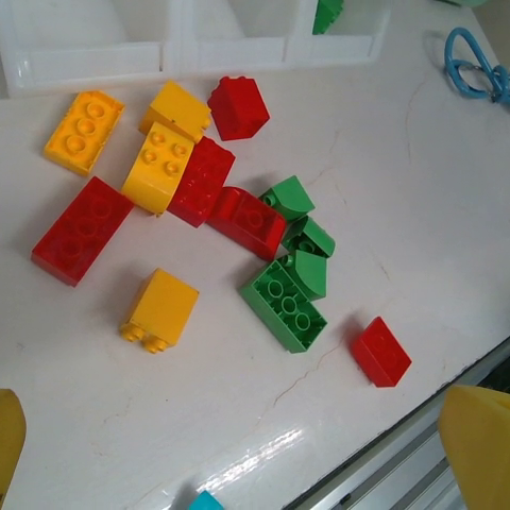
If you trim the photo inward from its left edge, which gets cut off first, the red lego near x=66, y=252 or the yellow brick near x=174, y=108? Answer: The red lego
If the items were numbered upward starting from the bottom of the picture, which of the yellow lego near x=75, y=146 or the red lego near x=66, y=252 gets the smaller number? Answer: The red lego
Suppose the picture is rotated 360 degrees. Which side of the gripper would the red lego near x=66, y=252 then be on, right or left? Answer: Left
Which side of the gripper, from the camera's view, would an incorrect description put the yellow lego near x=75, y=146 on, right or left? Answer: Right
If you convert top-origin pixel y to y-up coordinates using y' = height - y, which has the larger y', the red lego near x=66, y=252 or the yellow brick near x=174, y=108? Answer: The yellow brick
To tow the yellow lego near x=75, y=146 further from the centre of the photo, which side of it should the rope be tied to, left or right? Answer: Left
